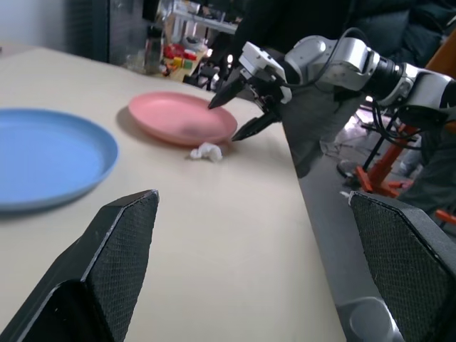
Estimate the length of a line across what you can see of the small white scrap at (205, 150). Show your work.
Real size ≈ 4.5 cm
Opposite edges: (192, 149), (221, 153)
Size in pixels = √((221 - 192)² + (153 - 149)²) = 29 px
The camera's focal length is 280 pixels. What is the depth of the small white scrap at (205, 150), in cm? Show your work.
Distance = focal length · real size / size in pixels = 280 · 4.5 / 29 = 43.4 cm
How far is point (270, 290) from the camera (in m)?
0.265
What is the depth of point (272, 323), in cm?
23.7
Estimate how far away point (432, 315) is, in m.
0.062
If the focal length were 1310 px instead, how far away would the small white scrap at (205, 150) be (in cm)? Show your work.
Distance = focal length · real size / size in pixels = 1310 · 4.5 / 29 = 203.3 cm
